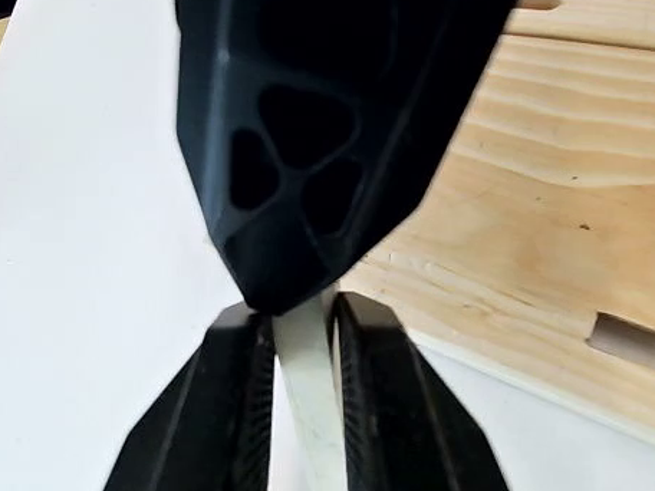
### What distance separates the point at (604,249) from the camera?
About 163 mm.

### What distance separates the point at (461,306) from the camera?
About 171 mm.

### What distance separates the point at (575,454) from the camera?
About 169 mm.

